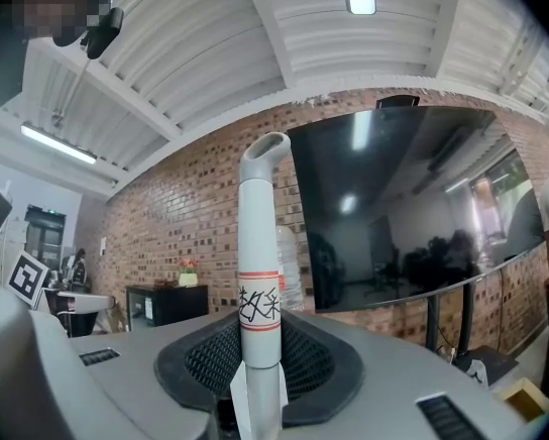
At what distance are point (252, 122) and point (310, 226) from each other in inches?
48.81

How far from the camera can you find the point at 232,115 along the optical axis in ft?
4.571

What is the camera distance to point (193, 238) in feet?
3.697

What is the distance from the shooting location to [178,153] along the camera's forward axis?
59.43 inches

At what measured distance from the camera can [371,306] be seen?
1.264 feet

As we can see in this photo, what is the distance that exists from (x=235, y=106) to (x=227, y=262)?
180.0 cm

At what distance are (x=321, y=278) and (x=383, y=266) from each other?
0.652 feet

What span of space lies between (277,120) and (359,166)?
3.296 ft

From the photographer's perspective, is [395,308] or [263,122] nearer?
[395,308]

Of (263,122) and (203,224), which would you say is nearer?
(203,224)

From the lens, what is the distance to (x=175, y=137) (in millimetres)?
1646

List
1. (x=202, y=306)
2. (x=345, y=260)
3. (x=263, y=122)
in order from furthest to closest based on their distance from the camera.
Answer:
(x=263, y=122) → (x=202, y=306) → (x=345, y=260)

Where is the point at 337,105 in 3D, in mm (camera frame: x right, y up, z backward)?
(536, 959, -1071)

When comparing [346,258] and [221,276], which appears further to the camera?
[221,276]

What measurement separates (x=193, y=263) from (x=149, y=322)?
0.478 meters

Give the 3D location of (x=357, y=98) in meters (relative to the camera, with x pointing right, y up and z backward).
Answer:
(0.726, 1.047, -1.038)

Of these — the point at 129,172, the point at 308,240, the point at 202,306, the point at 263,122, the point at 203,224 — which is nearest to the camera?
the point at 308,240

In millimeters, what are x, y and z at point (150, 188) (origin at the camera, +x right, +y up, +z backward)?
(-1509, 410, -1525)

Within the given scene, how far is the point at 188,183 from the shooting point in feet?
4.298

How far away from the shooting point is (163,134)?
154.5 cm

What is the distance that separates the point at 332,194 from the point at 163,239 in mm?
1470

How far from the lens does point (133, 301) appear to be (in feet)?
2.076

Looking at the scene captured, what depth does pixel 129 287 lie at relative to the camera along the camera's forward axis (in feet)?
2.218
